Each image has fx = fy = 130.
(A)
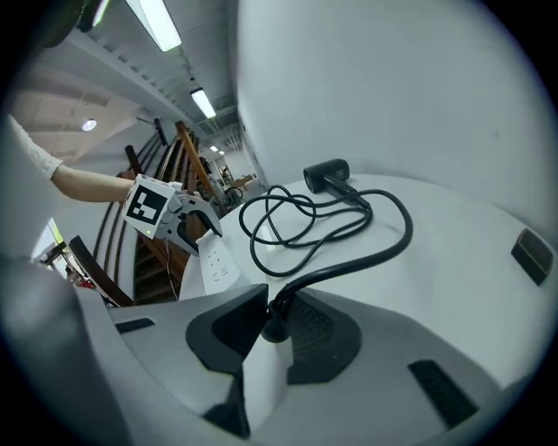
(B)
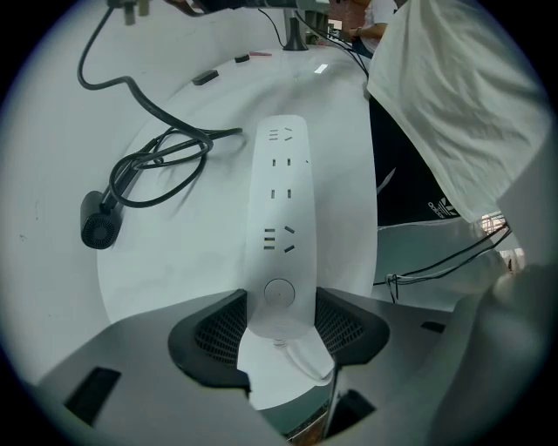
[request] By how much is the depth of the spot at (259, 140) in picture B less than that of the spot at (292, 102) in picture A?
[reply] 45.7cm
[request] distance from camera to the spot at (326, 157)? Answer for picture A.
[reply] Approximately 56.5cm
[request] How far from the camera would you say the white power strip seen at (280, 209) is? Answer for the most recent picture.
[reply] Approximately 9.8cm
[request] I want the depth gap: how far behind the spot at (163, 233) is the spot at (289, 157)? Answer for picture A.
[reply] Approximately 84.5cm
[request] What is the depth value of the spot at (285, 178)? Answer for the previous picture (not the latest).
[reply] Approximately 145.0cm
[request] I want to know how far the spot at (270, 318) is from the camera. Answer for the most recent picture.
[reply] Approximately 8.6cm
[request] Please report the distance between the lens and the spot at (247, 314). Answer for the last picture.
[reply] Approximately 8.9cm
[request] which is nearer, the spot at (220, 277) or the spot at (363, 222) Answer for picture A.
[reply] The spot at (220, 277)
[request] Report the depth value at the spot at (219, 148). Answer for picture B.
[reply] Approximately 15.2cm
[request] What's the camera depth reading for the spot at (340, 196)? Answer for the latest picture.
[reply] Approximately 13.9cm
